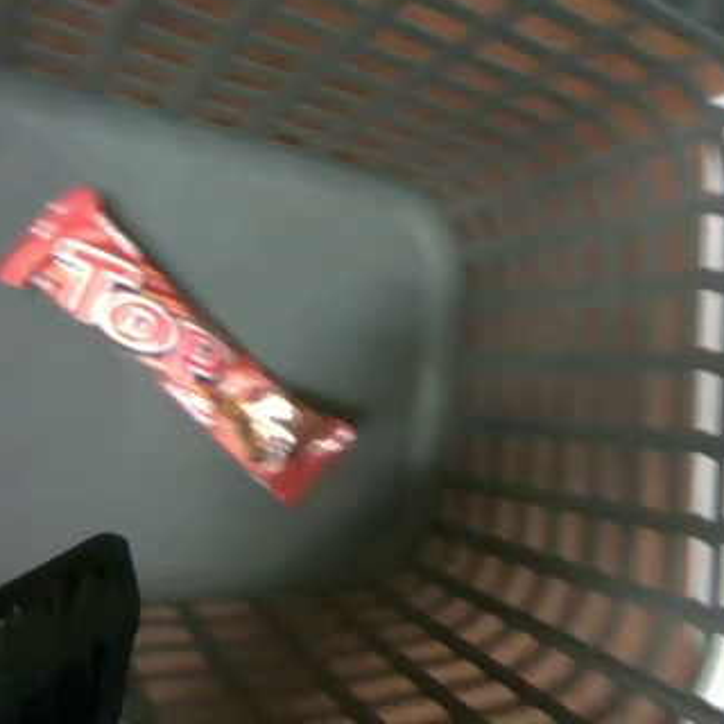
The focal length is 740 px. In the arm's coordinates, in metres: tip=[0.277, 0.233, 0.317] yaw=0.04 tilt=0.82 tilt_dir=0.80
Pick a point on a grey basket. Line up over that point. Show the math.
Grey basket: pixel (473, 134)
Going straight down, the gripper lands at: (66, 424)
Offset right in the image ~ 0.157 m
Offset up in the image ~ 0.142 m
Image right, in the arm's axes = (cos(yaw), sin(yaw)) = (cos(0.04), sin(0.04)) = (0.999, 0.040)
Image up, in the arm's axes = (-sin(yaw), cos(yaw)) = (-0.040, 0.999)
Move = offset right * image right + offset up * image up = 0.157 * (0.999, 0.040) + 0.142 * (-0.040, 0.999) = (0.151, 0.148) m
New position = tip + move = (0.277, 0.233) + (0.151, 0.148) = (0.428, 0.381) m
Length of the move = sqrt(0.151**2 + 0.148**2) = 0.211 m
Lined up before moving (within 0.02 m)? 0.211 >= 0.02, so no
